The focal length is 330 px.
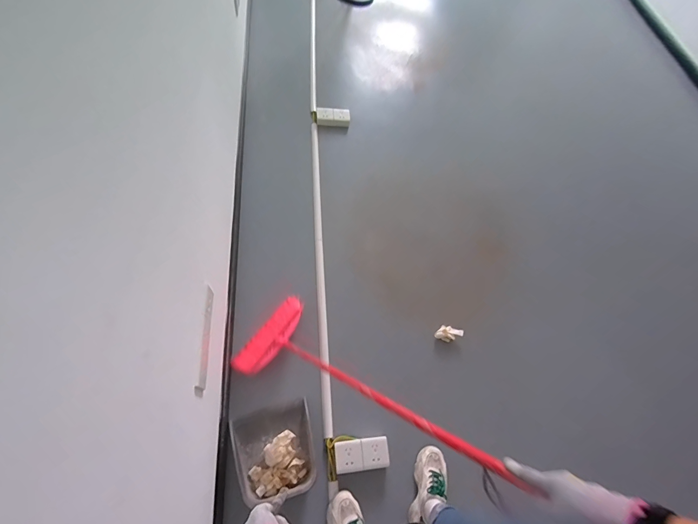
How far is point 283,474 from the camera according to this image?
1.043 meters

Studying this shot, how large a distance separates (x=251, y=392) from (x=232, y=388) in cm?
6.3

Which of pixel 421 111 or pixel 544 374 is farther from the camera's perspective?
pixel 421 111

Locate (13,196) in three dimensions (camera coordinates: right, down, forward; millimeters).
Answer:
(-922, -179, 919)

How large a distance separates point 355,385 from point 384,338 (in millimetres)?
603

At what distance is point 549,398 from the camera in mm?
1704

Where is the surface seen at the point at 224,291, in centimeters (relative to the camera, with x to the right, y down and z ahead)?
(-45.7, 10.9, 122.9)

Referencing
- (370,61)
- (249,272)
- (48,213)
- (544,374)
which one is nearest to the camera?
(48,213)

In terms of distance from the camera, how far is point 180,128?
135.1 cm

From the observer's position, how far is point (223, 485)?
1.002 metres

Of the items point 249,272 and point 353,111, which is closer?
point 249,272

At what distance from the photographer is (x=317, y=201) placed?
1535 millimetres

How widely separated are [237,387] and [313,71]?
1731mm

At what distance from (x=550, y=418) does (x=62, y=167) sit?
2.271 m

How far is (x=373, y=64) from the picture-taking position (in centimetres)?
199.8

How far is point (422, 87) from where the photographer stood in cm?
211.0

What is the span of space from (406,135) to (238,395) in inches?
69.60

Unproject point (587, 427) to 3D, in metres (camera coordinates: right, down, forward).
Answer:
(1.167, 0.812, 1.635)

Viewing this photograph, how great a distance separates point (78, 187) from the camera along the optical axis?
1043mm

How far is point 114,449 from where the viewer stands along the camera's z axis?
2.651 ft

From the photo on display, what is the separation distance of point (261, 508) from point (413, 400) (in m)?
1.024

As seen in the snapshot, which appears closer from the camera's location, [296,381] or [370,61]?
[296,381]

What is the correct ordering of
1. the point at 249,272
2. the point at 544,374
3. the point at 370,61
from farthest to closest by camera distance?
the point at 370,61 → the point at 544,374 → the point at 249,272
